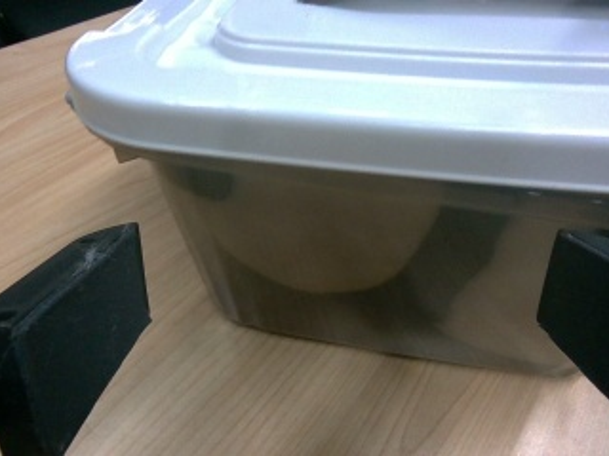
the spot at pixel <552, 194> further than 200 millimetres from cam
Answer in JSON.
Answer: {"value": false}
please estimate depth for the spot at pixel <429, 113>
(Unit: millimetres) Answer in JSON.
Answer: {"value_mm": 108}
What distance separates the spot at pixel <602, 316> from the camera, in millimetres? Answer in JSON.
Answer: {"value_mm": 76}
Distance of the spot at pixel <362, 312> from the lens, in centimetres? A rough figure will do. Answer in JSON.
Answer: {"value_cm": 18}
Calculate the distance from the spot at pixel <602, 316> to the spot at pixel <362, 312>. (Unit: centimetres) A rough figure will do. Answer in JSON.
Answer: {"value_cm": 11}
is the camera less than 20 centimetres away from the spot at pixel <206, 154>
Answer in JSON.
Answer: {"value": true}
